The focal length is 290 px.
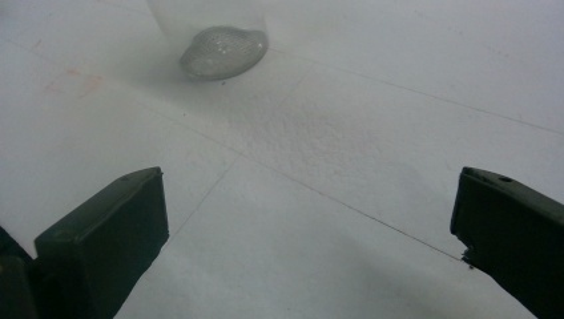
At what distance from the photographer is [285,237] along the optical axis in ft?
0.47

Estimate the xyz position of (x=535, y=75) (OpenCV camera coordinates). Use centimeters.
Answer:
(15.8, -5.2, 17.8)

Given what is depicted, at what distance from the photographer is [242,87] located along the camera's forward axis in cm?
20.8

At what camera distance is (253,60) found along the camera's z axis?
0.22 m

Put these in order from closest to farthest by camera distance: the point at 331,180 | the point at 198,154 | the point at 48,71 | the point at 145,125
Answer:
the point at 331,180 < the point at 198,154 < the point at 145,125 < the point at 48,71

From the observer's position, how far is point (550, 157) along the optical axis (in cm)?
14.7

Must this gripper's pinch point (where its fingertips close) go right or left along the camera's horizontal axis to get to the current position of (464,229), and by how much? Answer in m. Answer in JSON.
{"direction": "right", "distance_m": 0.044}

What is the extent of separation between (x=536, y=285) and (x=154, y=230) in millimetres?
95

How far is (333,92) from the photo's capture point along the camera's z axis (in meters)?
0.19

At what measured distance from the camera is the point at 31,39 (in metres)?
0.29

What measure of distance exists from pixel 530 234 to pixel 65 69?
321 mm

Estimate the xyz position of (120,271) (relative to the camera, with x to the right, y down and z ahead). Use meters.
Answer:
(-0.038, 0.026, 0.067)

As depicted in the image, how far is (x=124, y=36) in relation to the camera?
0.27 metres

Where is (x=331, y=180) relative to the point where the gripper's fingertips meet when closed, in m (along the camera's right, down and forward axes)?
(0.018, 0.005, 0.045)

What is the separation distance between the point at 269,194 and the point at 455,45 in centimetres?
16.9

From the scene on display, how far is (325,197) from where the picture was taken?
15.2 centimetres

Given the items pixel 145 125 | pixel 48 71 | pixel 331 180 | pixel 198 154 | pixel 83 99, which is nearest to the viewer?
pixel 331 180

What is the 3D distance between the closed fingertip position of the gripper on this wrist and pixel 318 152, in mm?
58

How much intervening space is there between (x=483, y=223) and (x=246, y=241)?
3.99 inches

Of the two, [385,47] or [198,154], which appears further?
[385,47]

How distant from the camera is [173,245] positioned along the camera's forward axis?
0.487 ft

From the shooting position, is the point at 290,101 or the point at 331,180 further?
the point at 290,101

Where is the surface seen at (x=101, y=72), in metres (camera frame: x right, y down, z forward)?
(-0.151, -0.073, 0.241)

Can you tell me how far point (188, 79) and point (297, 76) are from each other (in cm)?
8.4

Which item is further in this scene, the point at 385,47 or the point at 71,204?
the point at 385,47

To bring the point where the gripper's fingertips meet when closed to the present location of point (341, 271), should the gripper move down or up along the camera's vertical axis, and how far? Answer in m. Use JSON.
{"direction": "down", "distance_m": 0.045}

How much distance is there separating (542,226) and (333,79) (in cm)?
15.7
